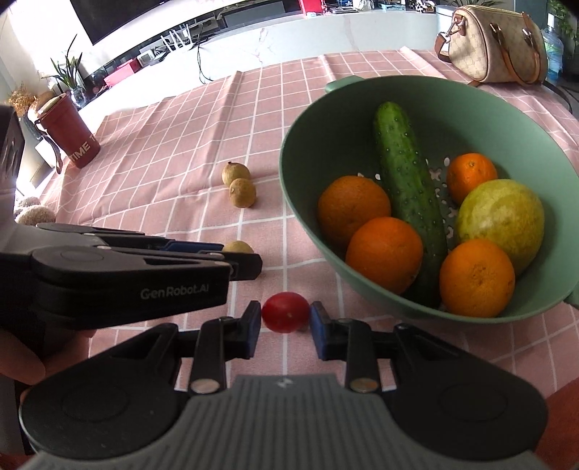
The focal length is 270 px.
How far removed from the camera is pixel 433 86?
0.17m

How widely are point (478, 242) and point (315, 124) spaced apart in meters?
0.12

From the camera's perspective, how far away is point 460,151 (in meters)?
0.19

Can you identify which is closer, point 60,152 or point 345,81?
point 345,81

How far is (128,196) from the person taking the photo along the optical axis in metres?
0.30

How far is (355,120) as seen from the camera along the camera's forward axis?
187 mm

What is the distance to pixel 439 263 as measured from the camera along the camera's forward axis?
0.14m

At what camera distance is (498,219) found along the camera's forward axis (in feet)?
0.38

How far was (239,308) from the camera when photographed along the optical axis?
0.19 metres

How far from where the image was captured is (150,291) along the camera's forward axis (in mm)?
80

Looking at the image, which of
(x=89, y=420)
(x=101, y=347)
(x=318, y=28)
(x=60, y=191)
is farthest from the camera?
(x=318, y=28)

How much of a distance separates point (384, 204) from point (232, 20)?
1856mm

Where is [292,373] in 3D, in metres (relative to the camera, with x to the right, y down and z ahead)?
(0.005, 0.080, 0.155)

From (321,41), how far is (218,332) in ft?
5.50

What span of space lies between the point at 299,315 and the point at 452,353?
8.5cm

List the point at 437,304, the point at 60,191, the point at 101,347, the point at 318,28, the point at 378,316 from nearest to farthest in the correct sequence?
the point at 437,304
the point at 378,316
the point at 101,347
the point at 60,191
the point at 318,28

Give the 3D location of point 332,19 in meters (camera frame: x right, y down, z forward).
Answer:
(0.266, -1.259, 1.116)

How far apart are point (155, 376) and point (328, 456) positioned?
1.72 inches

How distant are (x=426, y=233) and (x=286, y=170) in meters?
0.09

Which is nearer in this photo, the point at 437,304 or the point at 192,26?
the point at 437,304

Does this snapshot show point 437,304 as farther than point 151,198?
No

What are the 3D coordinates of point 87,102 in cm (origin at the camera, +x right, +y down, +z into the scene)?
(-147.7, -106.0, 142.2)

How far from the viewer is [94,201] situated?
323 mm
